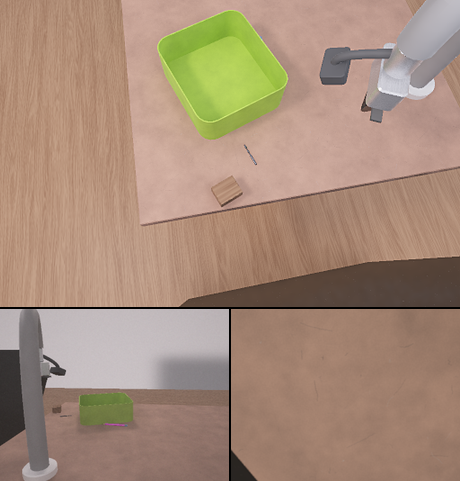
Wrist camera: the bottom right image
- i need the depth for point (305, 465)
No need to be exact.
- 0.27 meters
- What depth does the camera see point (420, 346) at? No need to be exact.
- 0.23 meters
- Guess how far point (412, 372) is from the lens. No need to be exact.
- 0.24 meters
- Point (258, 335) — depth? No need to be exact.
- 0.23 meters
- Checking: how far is point (369, 367) from my camera right now? No need to be exact.
- 0.24 meters
- Compute the norm of the vector from point (420, 346) to point (412, 372). No need to be exact.
- 0.02 meters
- Report the point-to-point distance between point (369, 367) and point (258, 335). No need to be exact.
- 0.09 meters
